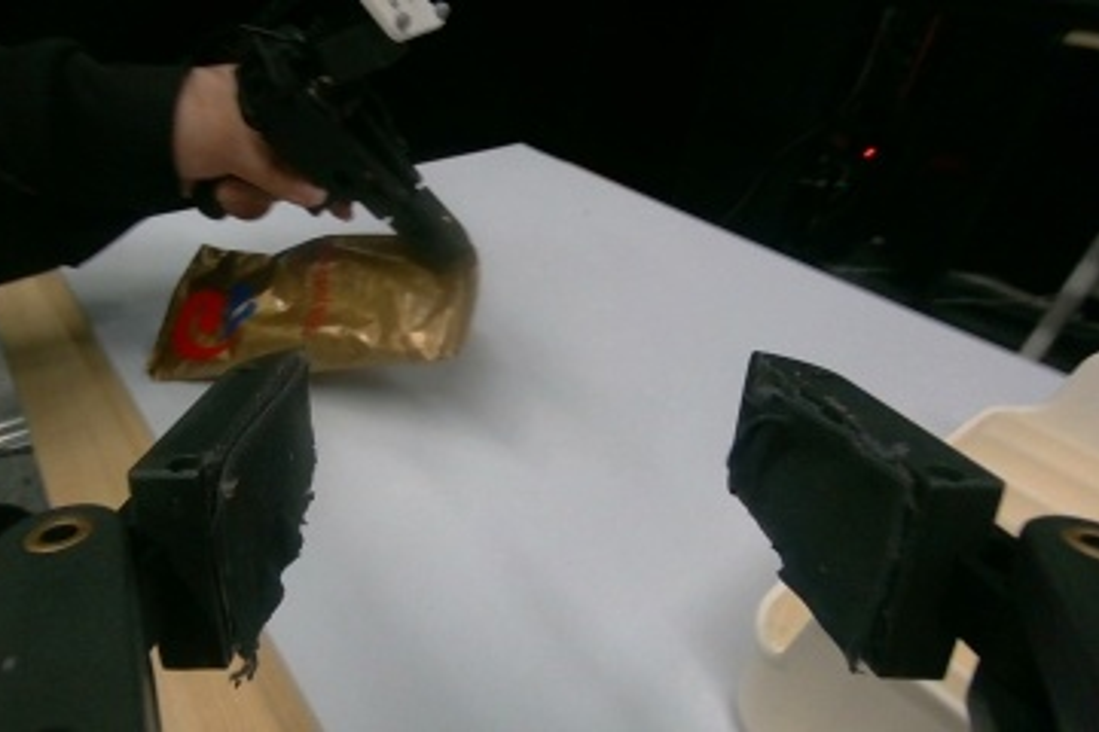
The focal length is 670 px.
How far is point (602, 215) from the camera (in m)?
0.615
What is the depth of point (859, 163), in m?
1.876
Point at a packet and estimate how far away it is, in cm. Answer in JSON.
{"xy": [315, 306], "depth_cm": 35.3}
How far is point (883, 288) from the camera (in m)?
1.895
